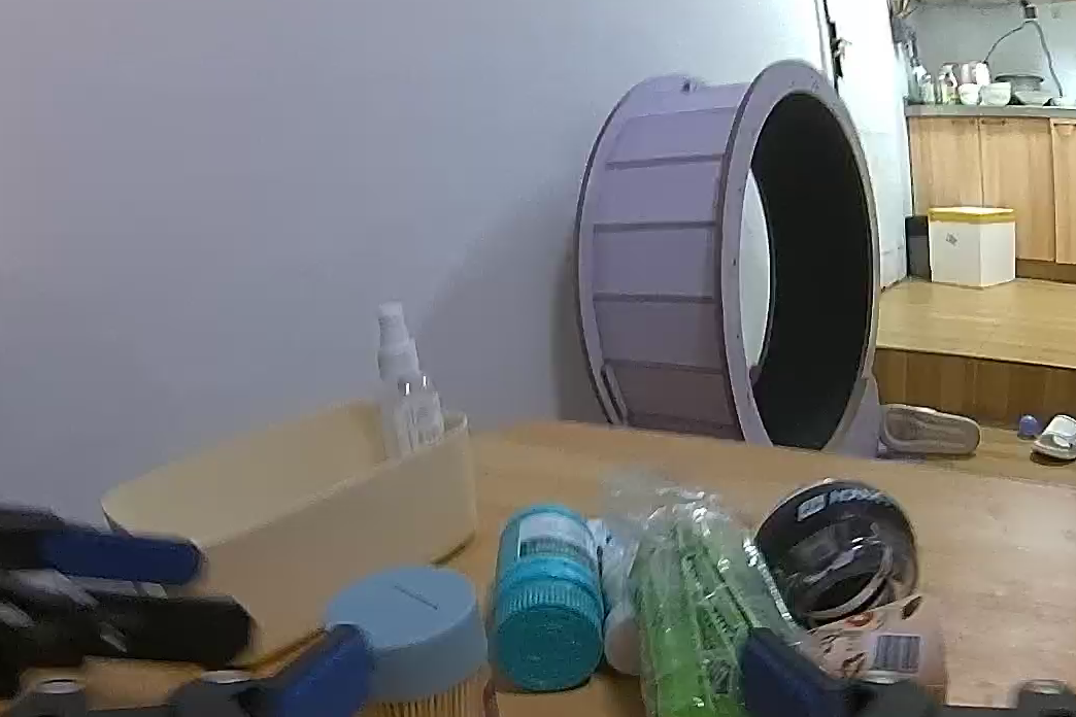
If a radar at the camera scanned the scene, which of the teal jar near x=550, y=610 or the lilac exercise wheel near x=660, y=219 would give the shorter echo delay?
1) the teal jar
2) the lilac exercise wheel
1
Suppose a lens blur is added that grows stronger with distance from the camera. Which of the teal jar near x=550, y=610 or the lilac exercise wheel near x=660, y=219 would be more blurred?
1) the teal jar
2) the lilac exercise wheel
2
